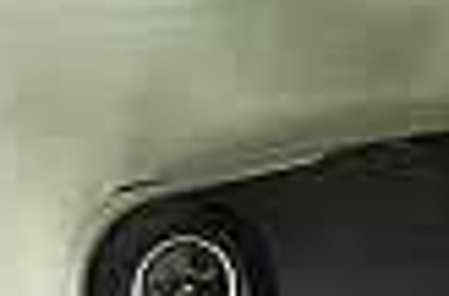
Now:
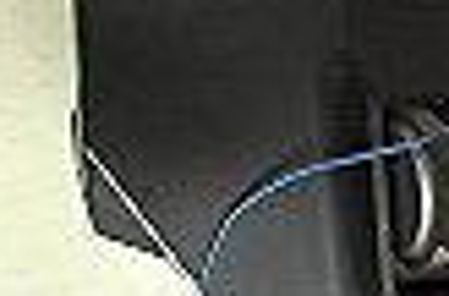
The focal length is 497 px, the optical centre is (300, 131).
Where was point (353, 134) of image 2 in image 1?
out of view
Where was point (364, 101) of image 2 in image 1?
out of view
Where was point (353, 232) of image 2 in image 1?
out of view
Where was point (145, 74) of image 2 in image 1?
out of view
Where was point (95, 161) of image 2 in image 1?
out of view
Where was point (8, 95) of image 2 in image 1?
out of view
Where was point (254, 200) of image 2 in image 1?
out of view
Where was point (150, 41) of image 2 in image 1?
out of view
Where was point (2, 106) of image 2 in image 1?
out of view
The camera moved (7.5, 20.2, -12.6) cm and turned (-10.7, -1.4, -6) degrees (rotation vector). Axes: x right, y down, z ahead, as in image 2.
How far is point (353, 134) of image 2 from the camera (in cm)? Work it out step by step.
Same point in image 1: out of view, so can't triangulate
Estimated depth ~ 40.4 cm
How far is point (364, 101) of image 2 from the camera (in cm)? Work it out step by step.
Same point in image 1: out of view, so can't triangulate
Estimated depth ~ 39.6 cm
